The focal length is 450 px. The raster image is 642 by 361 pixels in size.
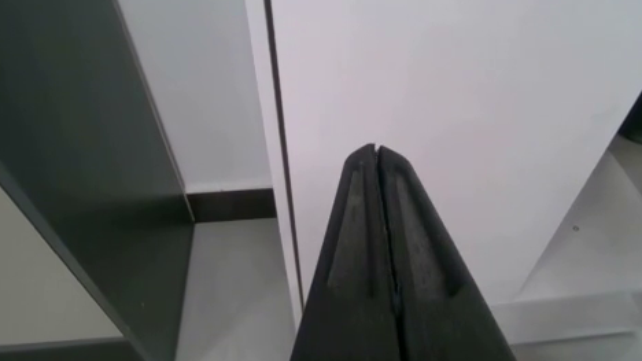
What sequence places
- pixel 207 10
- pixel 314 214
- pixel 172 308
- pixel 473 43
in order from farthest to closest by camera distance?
pixel 172 308, pixel 207 10, pixel 314 214, pixel 473 43

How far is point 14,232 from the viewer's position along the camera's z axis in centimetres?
33.4

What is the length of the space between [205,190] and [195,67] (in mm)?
211

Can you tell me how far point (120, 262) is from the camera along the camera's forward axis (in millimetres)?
450

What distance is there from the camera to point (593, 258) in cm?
52.1

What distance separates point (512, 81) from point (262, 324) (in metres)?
0.472

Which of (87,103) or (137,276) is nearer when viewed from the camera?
(87,103)

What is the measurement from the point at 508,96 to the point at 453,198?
0.318 feet

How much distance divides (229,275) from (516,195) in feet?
1.453

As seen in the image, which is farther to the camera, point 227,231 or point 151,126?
point 227,231

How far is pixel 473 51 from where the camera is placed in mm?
248

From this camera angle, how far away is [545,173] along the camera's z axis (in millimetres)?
331

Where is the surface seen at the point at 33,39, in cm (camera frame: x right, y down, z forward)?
(-20.4, -10.1, 32.6)

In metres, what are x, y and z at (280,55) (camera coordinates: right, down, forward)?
(-0.021, -0.067, 0.240)

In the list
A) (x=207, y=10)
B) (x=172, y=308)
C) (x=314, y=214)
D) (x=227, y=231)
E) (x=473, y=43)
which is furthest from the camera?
(x=227, y=231)

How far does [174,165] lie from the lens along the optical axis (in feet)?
2.121

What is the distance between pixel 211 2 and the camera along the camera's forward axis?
1.578 ft

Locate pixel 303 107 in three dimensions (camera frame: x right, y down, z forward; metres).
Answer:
(-0.010, -0.043, 0.267)

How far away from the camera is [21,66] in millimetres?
311

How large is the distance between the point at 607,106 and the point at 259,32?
0.229m

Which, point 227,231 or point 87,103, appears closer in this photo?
point 87,103

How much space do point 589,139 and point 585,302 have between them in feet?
0.945

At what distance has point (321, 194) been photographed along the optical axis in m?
0.324
